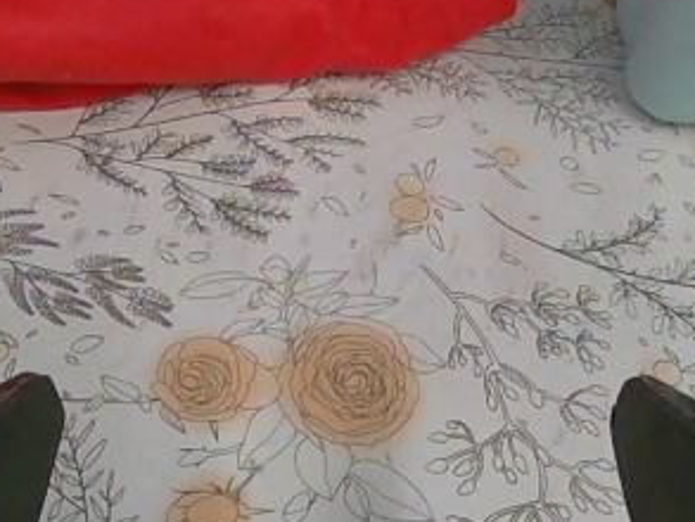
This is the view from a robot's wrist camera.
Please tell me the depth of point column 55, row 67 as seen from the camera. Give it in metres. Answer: 0.286 m
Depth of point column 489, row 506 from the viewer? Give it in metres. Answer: 0.246 m
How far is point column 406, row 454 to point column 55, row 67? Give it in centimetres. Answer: 15.9 cm
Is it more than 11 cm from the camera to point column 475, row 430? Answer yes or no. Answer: Yes
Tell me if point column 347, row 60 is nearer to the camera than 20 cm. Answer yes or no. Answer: No
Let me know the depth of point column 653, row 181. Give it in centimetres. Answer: 31.9 cm
